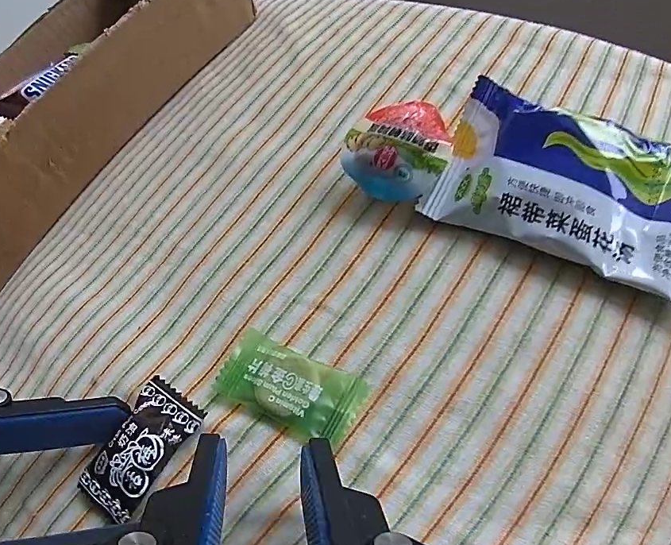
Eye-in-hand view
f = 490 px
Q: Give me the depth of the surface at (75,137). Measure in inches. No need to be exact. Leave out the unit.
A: 9
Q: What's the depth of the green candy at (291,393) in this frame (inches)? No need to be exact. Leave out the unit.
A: 6
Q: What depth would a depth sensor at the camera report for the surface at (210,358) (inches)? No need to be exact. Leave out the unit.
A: 7
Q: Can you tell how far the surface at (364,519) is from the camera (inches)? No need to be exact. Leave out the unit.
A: 3
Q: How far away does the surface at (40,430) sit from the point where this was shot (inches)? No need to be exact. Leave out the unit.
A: 5
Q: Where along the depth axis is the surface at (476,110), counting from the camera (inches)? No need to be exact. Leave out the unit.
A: 7
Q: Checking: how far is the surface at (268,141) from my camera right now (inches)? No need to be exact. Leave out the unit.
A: 9
